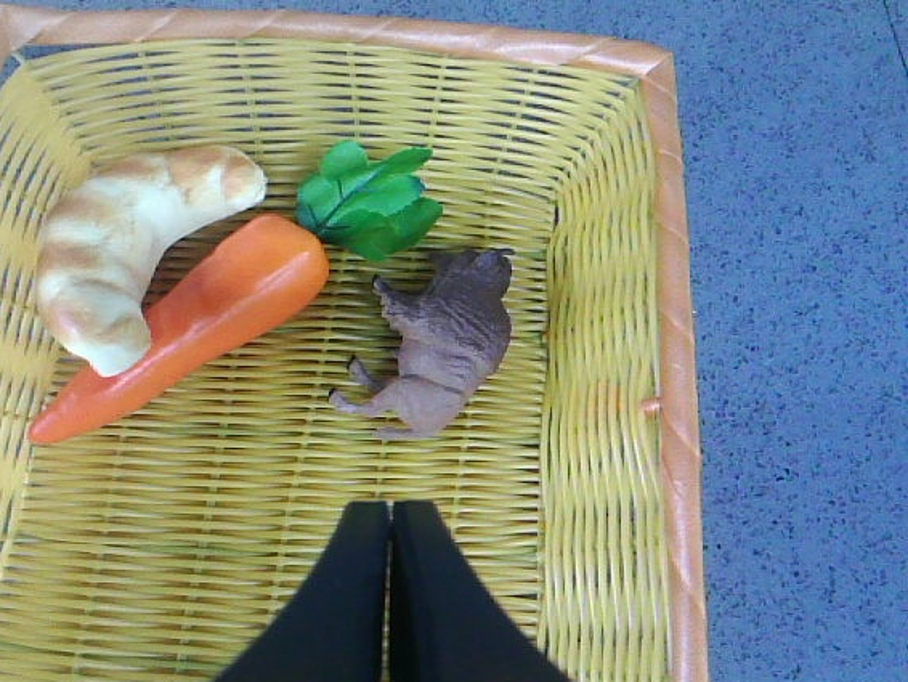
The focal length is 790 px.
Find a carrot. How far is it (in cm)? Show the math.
Pixel: (268, 268)
Opposite edges: (38, 442), (313, 236)
Span in pixels = √((313 − 38)² + (442 − 236)²) = 344 px
Physical span ≈ 14.1 cm
Distance = focal length × physical span / span in pixels = 790 × 14.1 / 344 = 32.4 cm
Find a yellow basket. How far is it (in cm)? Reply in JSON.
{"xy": [71, 584], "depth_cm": 31.9}
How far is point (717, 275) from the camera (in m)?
0.367
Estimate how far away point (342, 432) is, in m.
0.337
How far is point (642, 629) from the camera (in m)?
0.271
